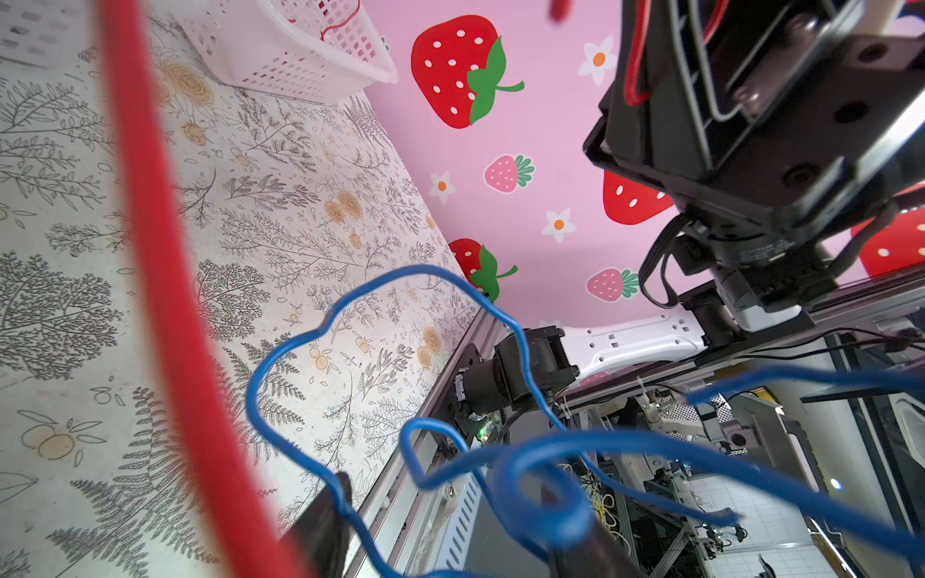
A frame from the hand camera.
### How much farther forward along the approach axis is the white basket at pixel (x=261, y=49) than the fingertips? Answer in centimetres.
Approx. 28.9 cm

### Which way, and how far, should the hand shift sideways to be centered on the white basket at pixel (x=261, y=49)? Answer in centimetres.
16.0 cm to the left

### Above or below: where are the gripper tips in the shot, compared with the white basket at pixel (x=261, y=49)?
Below

